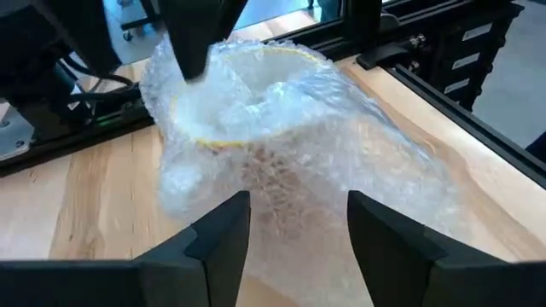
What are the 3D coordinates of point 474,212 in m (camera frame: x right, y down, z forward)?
(0.141, 0.040, 0.193)

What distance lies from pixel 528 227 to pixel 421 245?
180mm

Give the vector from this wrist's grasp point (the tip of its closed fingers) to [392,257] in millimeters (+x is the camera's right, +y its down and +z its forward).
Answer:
(20, 7, -38)

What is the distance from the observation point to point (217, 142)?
5.26 inches

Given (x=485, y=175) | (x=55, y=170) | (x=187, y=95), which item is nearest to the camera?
(x=187, y=95)

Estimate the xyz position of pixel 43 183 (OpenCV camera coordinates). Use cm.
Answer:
(-23.4, 2.7, 27.5)

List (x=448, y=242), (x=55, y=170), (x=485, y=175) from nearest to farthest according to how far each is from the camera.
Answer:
(x=448, y=242)
(x=485, y=175)
(x=55, y=170)

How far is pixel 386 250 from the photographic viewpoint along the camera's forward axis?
74mm

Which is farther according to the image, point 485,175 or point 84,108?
point 84,108

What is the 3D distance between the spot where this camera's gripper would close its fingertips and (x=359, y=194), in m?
0.02

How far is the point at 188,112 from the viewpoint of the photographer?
0.15 metres

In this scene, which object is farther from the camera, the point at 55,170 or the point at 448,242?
the point at 55,170

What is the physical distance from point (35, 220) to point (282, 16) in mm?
433

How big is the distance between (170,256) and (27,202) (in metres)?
0.29

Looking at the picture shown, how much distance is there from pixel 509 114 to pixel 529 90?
0.727 ft

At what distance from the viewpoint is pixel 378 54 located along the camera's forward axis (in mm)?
328

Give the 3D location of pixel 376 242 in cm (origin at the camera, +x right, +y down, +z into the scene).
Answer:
(2.9, 2.5, 8.0)

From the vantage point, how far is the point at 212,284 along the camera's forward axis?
0.06 meters

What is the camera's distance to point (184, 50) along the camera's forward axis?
127 mm

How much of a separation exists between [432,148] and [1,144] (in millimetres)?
425

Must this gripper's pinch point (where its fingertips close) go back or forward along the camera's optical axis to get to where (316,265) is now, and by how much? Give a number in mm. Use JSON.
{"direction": "forward", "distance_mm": 63}

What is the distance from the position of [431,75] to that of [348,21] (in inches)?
6.52

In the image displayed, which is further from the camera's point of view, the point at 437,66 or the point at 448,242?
the point at 437,66

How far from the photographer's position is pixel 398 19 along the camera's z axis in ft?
1.15

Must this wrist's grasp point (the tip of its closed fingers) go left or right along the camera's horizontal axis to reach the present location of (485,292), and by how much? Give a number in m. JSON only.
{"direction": "right", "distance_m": 0.024}

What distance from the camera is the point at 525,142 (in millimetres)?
1102

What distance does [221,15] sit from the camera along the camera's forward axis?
0.13 m
